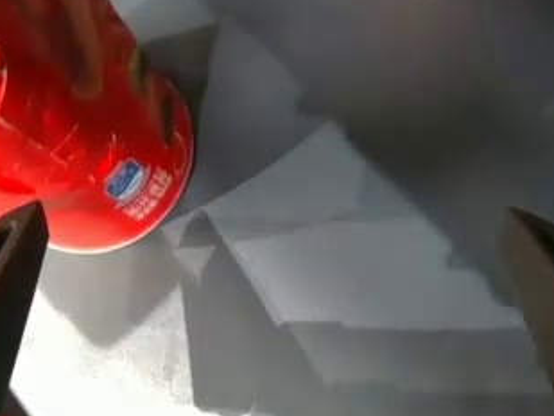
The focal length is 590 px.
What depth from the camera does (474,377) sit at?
6.90 inches

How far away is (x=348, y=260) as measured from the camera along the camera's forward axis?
18.7cm

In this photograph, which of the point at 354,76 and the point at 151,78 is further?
the point at 354,76

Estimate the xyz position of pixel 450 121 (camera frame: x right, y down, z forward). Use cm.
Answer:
(5.6, -2.8, 19.5)

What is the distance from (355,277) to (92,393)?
0.09 metres

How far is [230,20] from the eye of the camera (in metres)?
0.21

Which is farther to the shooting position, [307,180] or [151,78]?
[307,180]

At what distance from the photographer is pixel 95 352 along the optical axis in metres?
0.19

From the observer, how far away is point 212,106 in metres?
0.20

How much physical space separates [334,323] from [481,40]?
0.10 meters

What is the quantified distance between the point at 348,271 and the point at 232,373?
0.161 feet

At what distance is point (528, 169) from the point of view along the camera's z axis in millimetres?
189

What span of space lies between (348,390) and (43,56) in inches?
5.03

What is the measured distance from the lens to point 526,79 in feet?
0.64

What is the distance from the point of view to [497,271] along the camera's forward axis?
18.2 cm

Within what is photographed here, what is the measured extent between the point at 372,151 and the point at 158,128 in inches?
2.78

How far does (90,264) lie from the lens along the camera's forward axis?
0.20 metres

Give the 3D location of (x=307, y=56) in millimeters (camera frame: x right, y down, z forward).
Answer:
(10, -52, 206)

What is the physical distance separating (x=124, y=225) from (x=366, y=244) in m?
0.08

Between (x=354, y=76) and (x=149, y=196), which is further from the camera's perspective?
(x=354, y=76)

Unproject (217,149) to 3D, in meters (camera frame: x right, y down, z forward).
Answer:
(-0.021, -0.020, 0.201)
